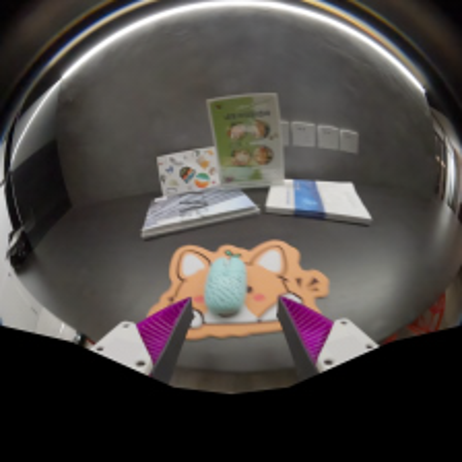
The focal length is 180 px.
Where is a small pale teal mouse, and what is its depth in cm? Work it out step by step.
Position in the image: (227, 279)
Edges: (207, 283), (246, 283)
Size in the image = 246 - 207 = 39 px
Real size ≈ 5.5 cm
Distance from the camera = focal length · real size / size in the image = 180 · 5.5 / 39 = 25.4 cm
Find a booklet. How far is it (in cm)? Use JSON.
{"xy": [246, 128], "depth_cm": 48.1}
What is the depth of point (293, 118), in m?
0.508
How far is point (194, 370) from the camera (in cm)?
16.9
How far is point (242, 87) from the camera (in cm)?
45.8
